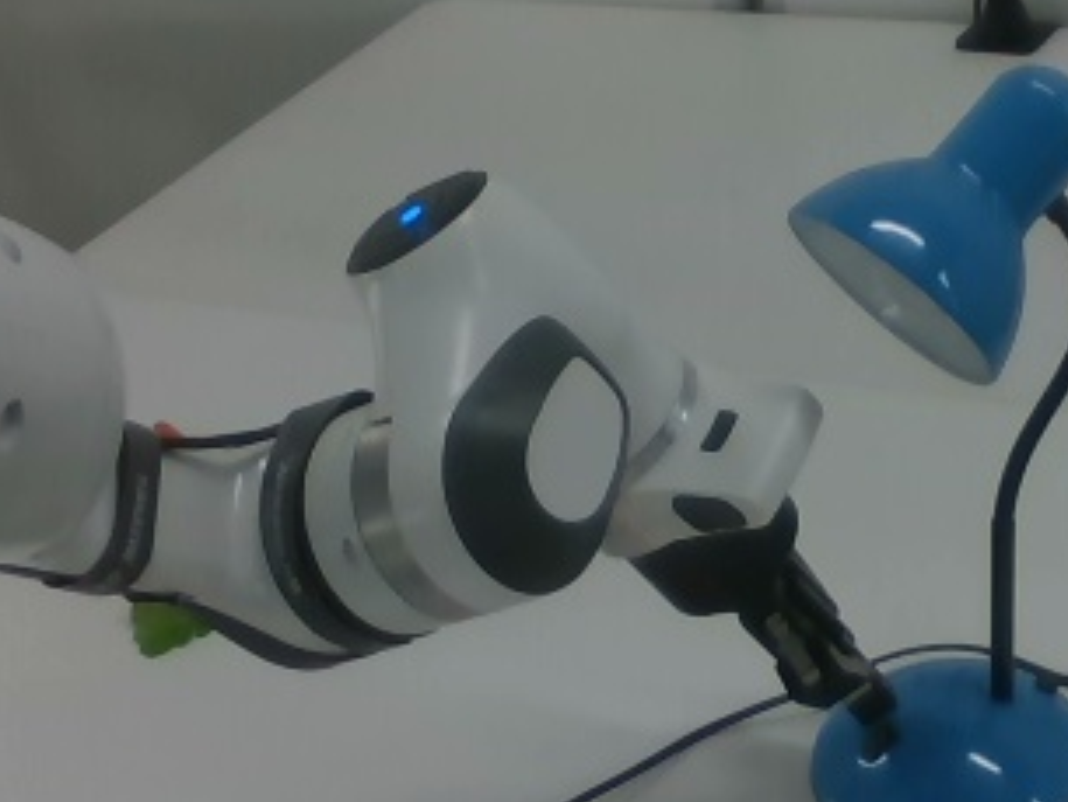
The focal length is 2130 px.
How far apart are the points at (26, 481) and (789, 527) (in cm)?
40.3
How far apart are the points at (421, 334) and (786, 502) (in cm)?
21.6
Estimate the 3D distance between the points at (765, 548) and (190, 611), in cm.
25.0
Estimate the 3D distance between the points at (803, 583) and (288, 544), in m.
0.25
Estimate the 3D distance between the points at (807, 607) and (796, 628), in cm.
2.6
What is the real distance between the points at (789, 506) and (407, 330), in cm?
22.1
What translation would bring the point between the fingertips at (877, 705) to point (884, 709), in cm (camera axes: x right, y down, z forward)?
0.2, 0.0, -1.8
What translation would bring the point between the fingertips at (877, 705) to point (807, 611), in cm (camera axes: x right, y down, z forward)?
-3.6, -5.1, -6.9
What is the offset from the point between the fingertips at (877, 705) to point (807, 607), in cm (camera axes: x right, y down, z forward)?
-3.6, -5.3, -6.8
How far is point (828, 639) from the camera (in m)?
1.00
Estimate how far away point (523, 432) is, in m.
0.80
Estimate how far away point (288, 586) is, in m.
0.84
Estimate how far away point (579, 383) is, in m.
0.83
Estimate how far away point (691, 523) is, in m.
0.90
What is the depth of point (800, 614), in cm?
96.6
